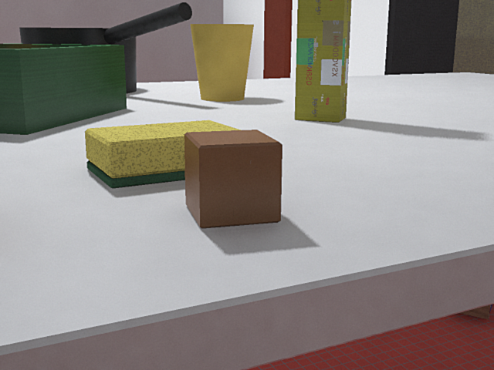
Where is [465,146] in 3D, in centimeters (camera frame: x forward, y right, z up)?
(49.1, 18.1, 3.2)

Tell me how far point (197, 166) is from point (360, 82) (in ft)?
2.95

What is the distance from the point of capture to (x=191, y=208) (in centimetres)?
30.3

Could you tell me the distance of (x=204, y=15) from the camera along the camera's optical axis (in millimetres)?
5165

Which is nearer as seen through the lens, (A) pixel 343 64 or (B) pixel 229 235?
(B) pixel 229 235

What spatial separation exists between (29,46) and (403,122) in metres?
0.45

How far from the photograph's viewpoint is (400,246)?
0.858 feet

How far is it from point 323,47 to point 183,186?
1.002 feet

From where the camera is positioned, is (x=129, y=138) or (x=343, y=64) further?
(x=343, y=64)

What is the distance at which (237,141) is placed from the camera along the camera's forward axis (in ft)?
0.93

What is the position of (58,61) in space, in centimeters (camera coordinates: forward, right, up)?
(57.2, -18.2, 12.0)

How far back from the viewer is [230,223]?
285 millimetres

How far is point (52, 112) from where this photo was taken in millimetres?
569

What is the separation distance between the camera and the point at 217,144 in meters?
0.28

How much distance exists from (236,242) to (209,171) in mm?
36

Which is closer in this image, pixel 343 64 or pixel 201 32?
pixel 343 64

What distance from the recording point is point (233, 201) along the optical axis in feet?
0.93
